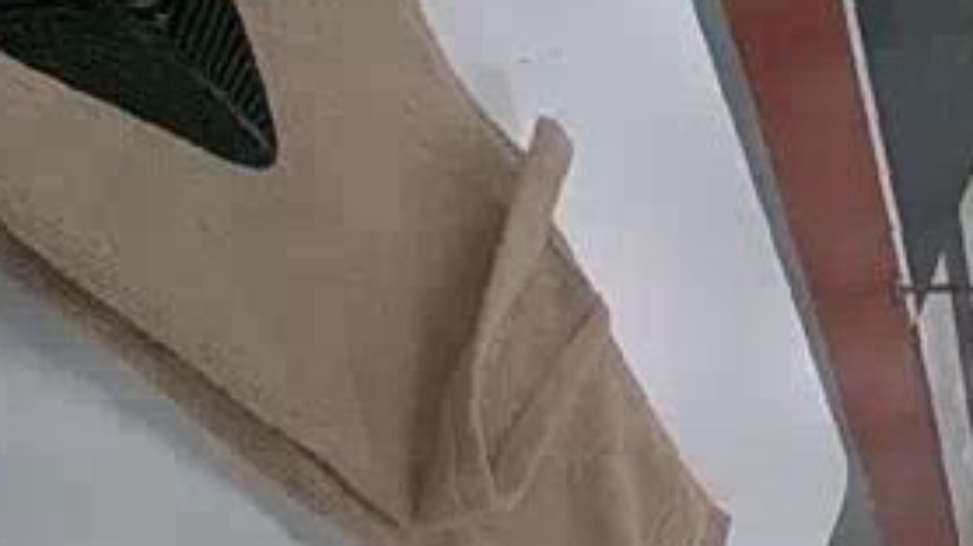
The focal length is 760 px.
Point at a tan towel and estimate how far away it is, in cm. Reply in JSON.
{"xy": [348, 295], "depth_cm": 26.7}
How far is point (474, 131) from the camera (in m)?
0.32
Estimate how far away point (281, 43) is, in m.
0.24
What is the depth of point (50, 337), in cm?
22.2
